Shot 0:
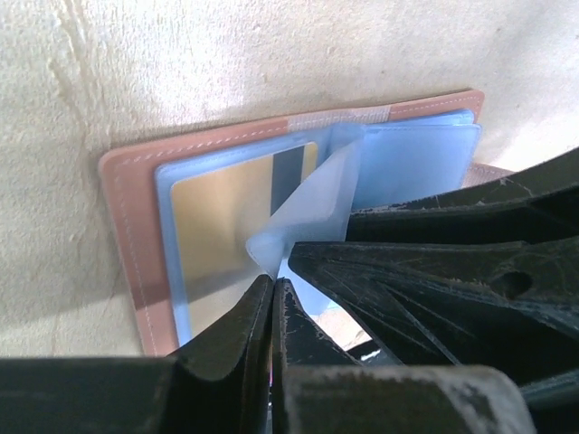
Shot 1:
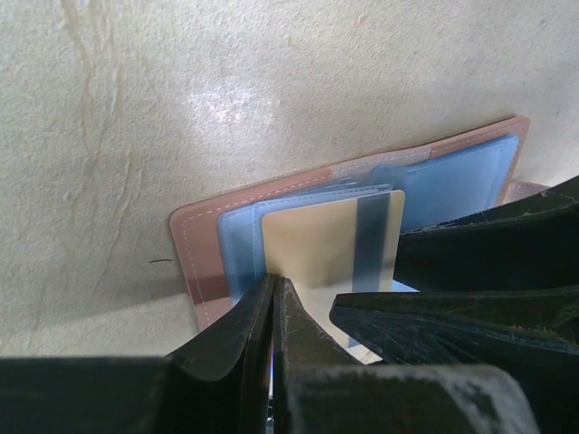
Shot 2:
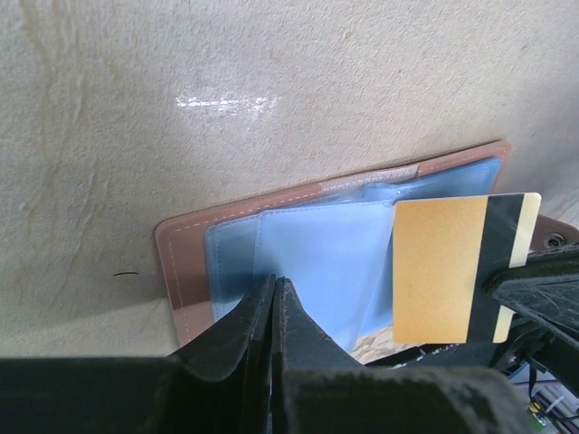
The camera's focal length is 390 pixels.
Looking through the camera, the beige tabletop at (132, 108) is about 3.8 in away.
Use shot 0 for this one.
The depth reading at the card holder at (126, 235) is 4.8 in.
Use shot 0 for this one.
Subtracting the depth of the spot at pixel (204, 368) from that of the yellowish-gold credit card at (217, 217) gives 2.8 in.
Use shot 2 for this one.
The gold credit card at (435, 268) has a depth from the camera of 6.5 in.
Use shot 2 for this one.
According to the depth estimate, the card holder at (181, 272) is 5.2 in from the camera.
